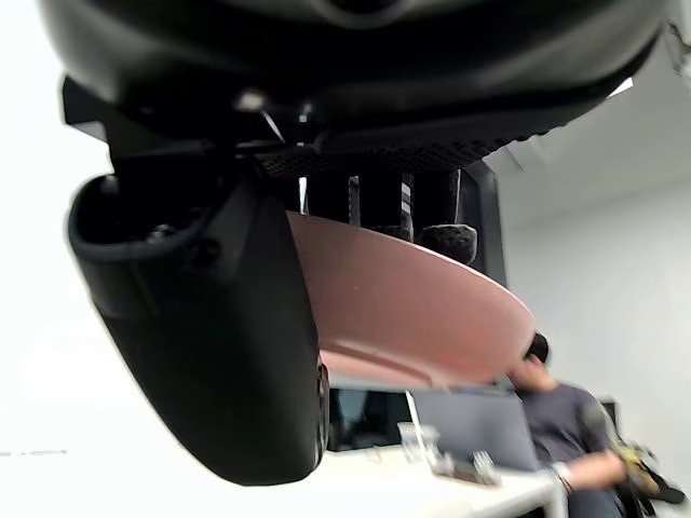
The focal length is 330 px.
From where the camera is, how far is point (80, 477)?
1.768 feet

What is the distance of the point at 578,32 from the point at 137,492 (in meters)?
0.687

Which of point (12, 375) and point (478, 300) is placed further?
point (12, 375)

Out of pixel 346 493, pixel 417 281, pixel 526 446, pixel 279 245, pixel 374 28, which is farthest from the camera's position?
pixel 526 446

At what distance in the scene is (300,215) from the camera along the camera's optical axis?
8.3 cm

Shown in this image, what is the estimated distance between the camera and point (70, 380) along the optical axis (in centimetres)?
65.5

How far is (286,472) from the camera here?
0.078 metres

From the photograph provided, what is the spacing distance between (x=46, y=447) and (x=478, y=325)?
866 mm

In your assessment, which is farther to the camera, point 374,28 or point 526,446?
point 526,446

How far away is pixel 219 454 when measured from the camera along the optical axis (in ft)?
0.221

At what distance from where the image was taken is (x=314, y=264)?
0.270 ft

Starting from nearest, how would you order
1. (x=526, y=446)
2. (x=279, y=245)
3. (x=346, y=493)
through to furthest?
(x=279, y=245), (x=346, y=493), (x=526, y=446)

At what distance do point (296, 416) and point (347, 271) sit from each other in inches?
1.40

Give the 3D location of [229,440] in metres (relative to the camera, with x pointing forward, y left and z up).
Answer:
(0.066, 0.025, -0.036)

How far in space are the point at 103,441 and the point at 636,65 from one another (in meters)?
0.932

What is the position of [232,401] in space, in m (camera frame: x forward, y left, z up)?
(0.061, 0.022, -0.026)

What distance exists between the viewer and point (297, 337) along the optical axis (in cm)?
7.0

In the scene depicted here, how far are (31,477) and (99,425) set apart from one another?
17.8cm

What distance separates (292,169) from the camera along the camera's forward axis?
81 millimetres

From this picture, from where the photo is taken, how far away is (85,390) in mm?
670

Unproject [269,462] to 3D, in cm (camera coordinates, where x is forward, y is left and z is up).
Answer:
(7.2, 1.8, -4.4)

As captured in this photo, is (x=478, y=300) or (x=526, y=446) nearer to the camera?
(x=478, y=300)

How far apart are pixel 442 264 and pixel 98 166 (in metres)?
0.946
